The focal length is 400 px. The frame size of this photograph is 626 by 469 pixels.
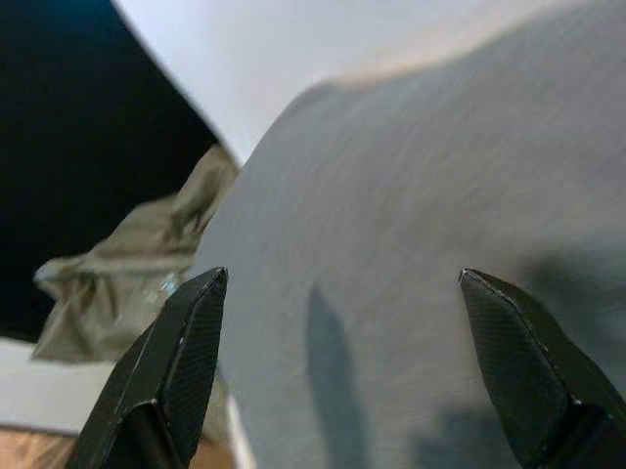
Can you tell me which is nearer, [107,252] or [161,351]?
[161,351]

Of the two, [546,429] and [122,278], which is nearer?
[546,429]

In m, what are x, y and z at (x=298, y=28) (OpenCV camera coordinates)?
(-0.014, -0.192, 0.373)

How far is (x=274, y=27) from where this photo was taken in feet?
1.283

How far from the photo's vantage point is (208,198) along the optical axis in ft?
2.198

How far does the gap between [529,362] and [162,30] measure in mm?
502

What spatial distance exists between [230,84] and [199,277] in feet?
1.348

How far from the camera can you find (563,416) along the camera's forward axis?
0.219 ft

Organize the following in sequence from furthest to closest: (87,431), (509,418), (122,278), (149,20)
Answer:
(122,278)
(149,20)
(509,418)
(87,431)

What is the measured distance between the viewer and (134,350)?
0.253ft

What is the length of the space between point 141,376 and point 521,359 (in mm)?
75

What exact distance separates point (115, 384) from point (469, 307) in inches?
3.35

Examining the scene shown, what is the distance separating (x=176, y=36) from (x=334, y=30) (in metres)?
0.213

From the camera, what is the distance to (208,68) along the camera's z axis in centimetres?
46.1

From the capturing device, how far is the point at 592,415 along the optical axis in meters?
0.066

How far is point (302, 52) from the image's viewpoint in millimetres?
388

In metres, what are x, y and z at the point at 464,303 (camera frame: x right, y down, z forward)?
(0.044, 0.021, 0.115)

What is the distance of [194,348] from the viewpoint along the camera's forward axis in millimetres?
81

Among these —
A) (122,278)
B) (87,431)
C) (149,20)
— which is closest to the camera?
(87,431)

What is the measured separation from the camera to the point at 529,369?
0.079 metres

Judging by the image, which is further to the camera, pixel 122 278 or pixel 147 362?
pixel 122 278

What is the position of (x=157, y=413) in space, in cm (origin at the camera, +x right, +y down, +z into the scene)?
(-2.6, 3.1, 6.6)

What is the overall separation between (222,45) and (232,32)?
21mm
